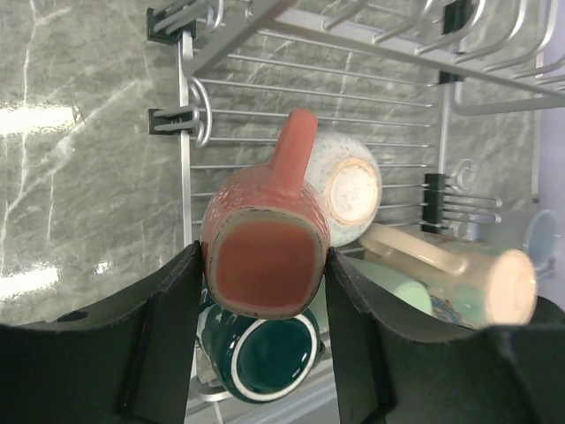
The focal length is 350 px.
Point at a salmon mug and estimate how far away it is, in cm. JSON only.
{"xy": [266, 230], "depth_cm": 12.5}
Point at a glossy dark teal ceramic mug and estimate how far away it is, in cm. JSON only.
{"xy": [261, 358], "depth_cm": 24.5}
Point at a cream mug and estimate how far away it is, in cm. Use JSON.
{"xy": [342, 171], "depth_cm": 26.1}
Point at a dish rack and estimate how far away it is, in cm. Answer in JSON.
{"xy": [218, 124], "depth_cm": 33.9}
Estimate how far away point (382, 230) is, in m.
0.33
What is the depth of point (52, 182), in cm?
28.2
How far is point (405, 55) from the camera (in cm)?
17.6
